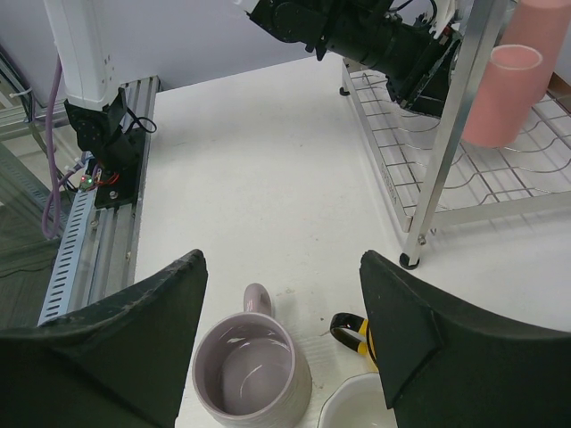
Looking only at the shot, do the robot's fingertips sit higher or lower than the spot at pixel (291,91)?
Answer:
lower
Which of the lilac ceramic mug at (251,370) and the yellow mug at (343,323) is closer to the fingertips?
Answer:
the yellow mug
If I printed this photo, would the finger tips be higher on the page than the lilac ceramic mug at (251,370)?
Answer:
yes
